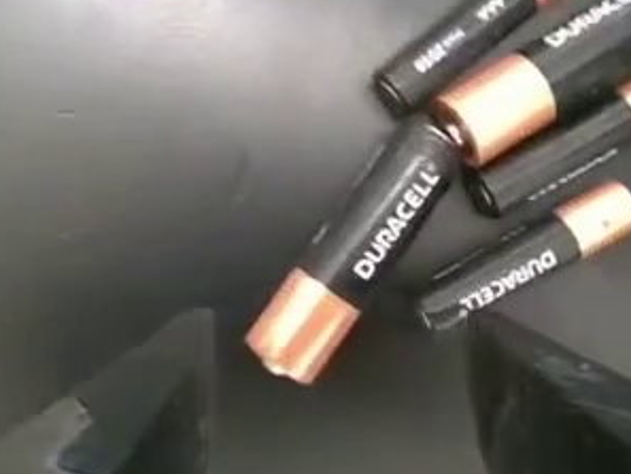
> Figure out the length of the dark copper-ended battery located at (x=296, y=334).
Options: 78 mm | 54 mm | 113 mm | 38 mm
54 mm
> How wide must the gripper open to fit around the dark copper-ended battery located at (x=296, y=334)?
15 mm
